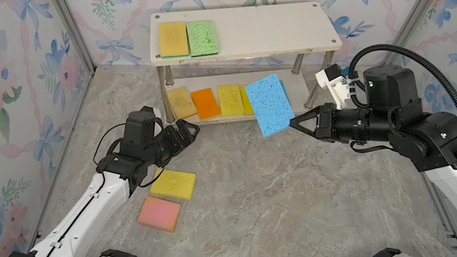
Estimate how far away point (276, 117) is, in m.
0.646
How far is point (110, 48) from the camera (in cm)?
120.4
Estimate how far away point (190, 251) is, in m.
0.810
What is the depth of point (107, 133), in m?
0.703
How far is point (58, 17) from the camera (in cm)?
104.2
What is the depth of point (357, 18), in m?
1.099
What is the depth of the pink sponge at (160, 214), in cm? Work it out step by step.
Edges: (141, 210), (178, 219)
True span ≈ 11.1 cm
Span in pixels = √((178 - 141)² + (219 - 210)²) = 38 px
Focal length ≈ 310 px
Depth = focal length × true span / span in pixels = 310 × 11.1 / 38 = 90.6 cm
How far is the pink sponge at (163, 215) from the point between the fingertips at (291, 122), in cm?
46.5
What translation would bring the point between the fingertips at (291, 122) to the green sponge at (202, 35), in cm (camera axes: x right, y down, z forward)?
-19.5, -21.3, 15.8
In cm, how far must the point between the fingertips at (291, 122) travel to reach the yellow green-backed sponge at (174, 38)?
36.9
